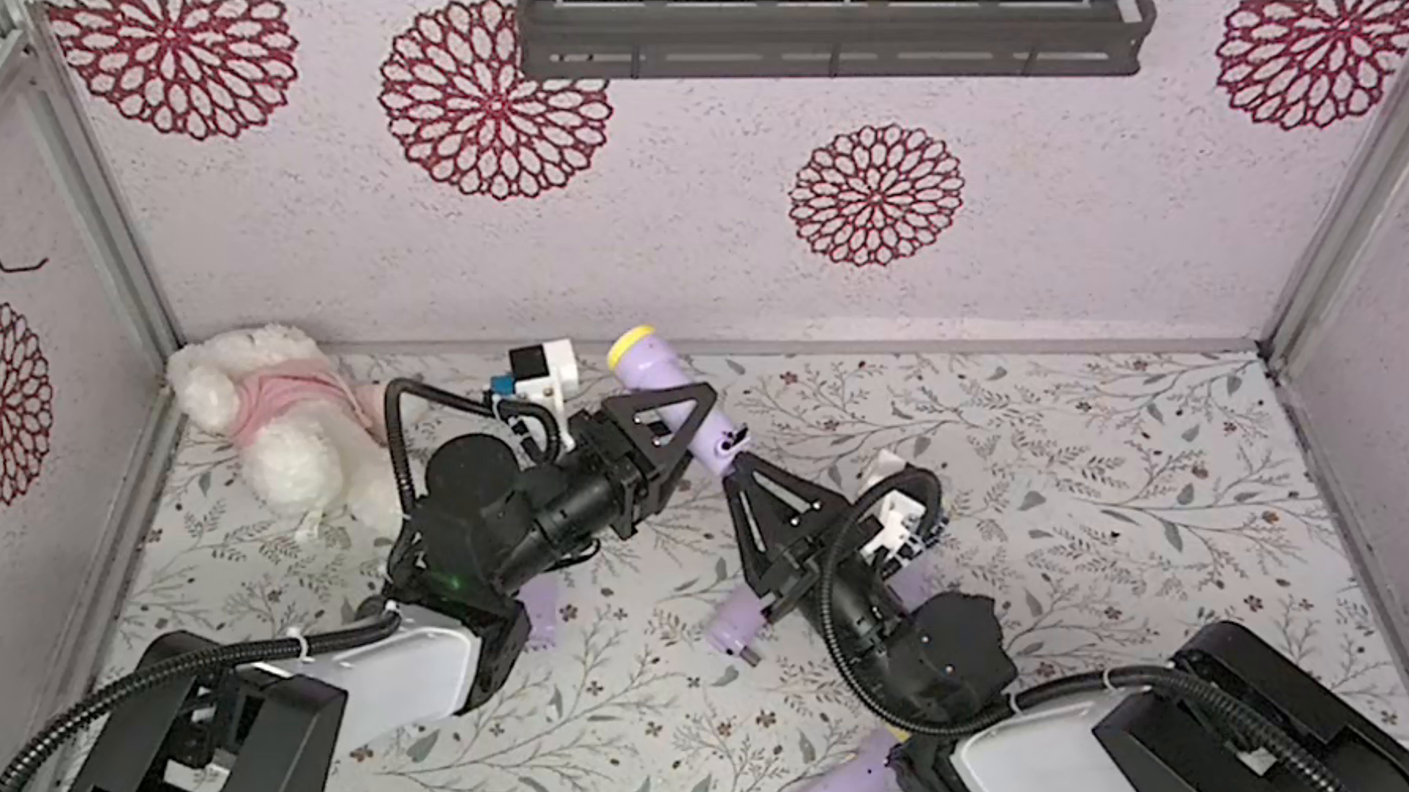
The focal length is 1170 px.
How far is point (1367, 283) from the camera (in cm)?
116.0
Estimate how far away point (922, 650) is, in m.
0.693
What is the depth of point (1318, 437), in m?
1.228
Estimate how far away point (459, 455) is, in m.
0.707
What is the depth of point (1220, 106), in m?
1.067
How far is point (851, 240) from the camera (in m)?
1.185
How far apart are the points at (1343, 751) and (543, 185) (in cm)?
83.1
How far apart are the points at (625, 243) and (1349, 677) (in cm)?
76.4
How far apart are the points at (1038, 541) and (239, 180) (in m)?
0.820
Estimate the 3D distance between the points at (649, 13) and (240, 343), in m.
0.486
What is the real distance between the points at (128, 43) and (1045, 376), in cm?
91.9
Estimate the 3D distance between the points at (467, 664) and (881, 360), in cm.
67.6
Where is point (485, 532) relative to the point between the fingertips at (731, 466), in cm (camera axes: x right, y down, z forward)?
-15.2, 3.9, -12.0
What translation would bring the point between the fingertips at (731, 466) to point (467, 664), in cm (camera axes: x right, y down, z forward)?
-16.0, 11.6, -13.4
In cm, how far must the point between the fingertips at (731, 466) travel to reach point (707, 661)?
24.8
